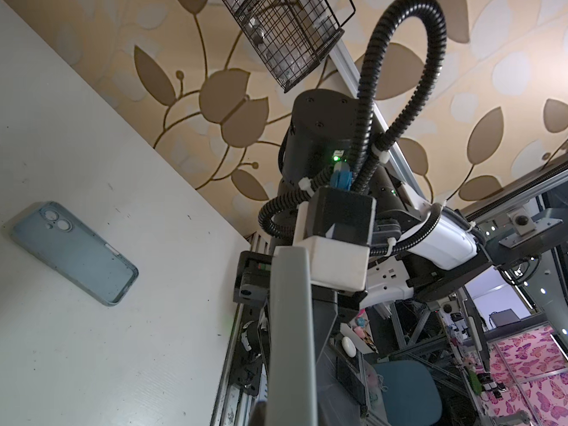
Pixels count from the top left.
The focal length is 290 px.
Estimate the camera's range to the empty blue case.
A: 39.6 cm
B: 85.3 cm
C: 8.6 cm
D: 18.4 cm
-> A: 39.6 cm
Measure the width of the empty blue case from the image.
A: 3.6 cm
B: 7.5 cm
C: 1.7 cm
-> B: 7.5 cm
